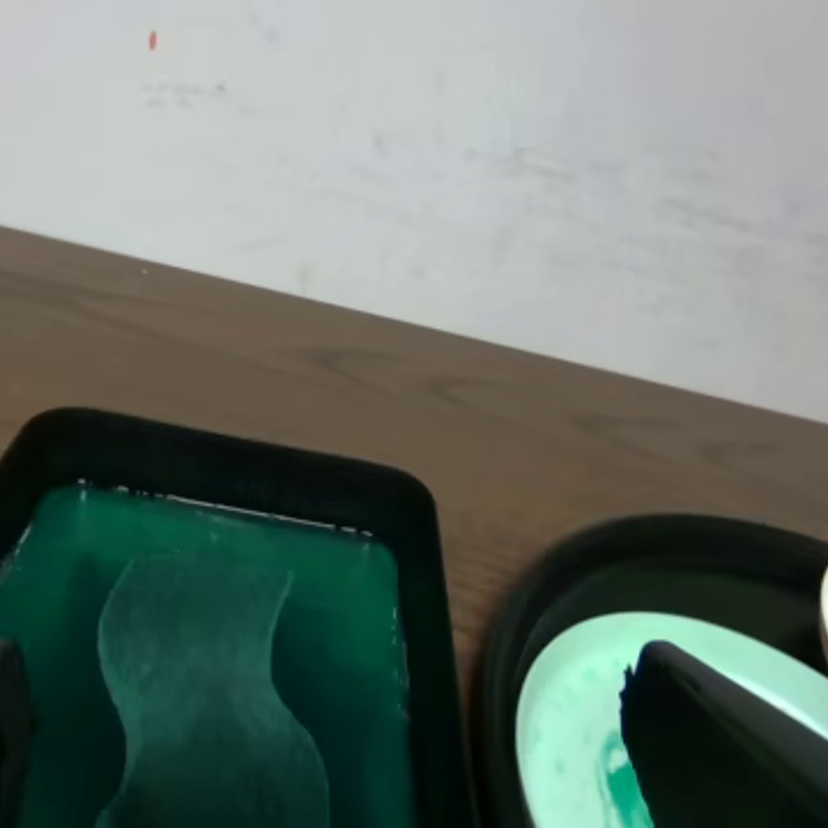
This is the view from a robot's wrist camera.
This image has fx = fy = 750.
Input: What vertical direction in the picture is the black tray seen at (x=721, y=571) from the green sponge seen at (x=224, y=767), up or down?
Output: up
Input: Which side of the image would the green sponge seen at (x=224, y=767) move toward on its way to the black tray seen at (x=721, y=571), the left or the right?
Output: right
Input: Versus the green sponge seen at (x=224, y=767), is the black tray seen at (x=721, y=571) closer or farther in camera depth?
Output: farther
